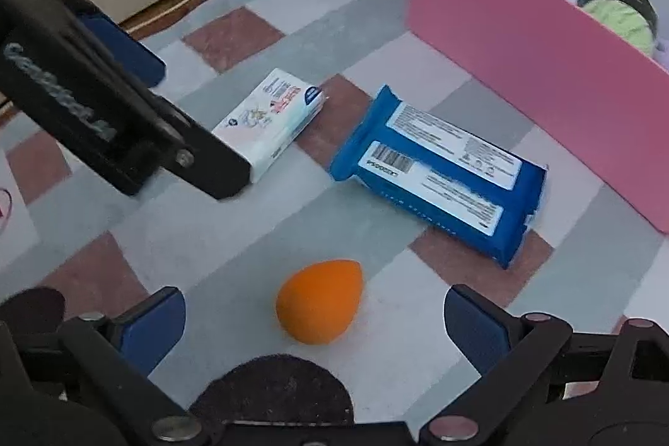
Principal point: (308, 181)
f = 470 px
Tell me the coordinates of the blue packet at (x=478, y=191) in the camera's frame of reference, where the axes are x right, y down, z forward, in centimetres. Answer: [10.0, 0.4, 27.1]
